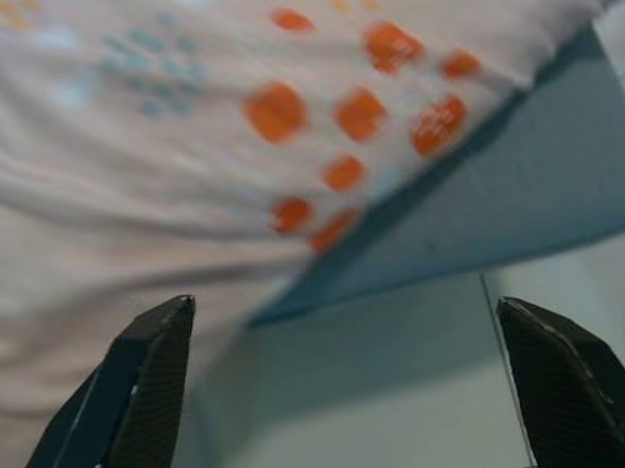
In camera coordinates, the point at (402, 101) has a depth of 26.4 centimetres.
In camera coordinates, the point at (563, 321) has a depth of 9.6 centimetres.
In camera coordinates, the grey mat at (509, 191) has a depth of 36.3 centimetres.
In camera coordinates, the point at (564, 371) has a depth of 8.5 centimetres.
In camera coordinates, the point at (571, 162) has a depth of 37.0 centimetres.
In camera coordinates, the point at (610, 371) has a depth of 8.1 centimetres.
